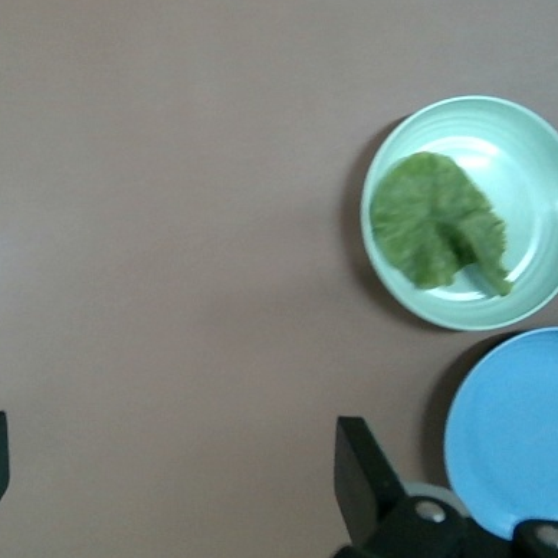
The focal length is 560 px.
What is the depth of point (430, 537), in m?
0.097
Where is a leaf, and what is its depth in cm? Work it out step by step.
Pixel: (437, 226)
Endpoints: (385, 175), (504, 294)
Size in the image = √((504 − 385)² + (294 − 175)²) = 168 px
Physical size ≈ 14.5 cm
Depth = focal length × physical size ÷ size in the image = 560 × 14.5 ÷ 168 = 48.3 cm
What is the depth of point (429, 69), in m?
0.494
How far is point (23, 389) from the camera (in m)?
0.465
